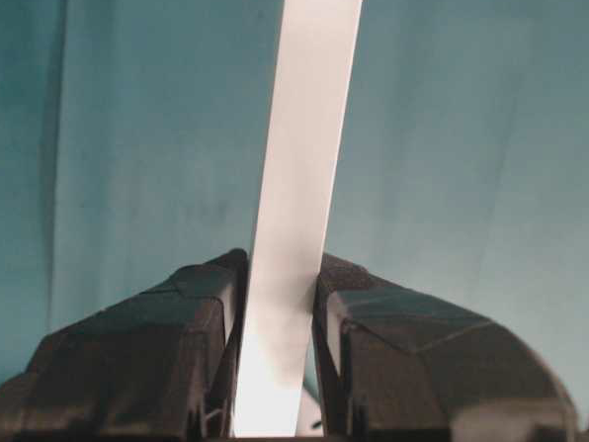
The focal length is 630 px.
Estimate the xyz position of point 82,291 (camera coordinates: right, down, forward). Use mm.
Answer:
(-158, 52, 465)

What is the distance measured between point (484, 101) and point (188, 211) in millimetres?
233

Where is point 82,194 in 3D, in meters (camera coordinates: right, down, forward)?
(-0.152, -0.019, 0.447)

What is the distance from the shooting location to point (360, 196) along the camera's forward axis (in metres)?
0.481

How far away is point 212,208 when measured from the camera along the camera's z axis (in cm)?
45.2

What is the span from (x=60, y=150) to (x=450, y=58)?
0.288 meters

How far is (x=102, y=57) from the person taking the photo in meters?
0.425

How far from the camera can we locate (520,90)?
466 millimetres

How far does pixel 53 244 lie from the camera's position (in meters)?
0.461

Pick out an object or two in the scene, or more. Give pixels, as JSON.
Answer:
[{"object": "board", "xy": [294, 213]}]

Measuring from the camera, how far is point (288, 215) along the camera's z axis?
13.1cm

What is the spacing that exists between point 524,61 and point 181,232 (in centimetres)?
27.9

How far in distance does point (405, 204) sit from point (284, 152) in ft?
1.212

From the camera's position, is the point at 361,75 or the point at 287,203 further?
the point at 361,75

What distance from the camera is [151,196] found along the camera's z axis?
447mm

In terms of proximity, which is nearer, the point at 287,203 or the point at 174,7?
the point at 287,203

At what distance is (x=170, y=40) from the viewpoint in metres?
0.422
